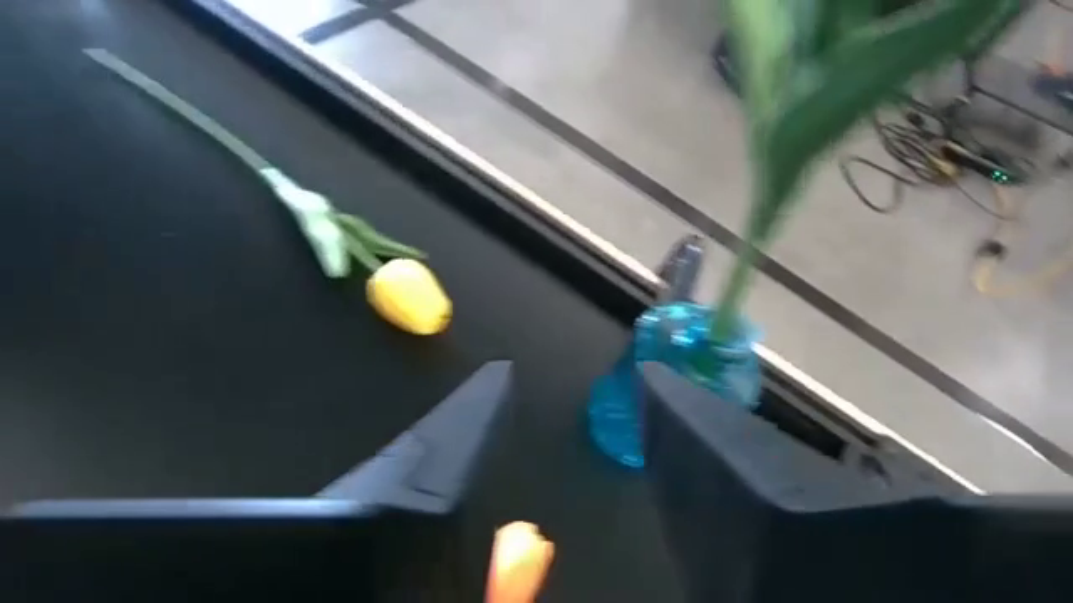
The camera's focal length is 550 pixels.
how wide would u say the yellow tulip @ (404, 292) is
(in cm) Format: JSON
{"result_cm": 5.0}
At what distance from the camera does the yellow tulip @ (404, 292) appear, in cm? Format: JSON
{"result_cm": 30.9}
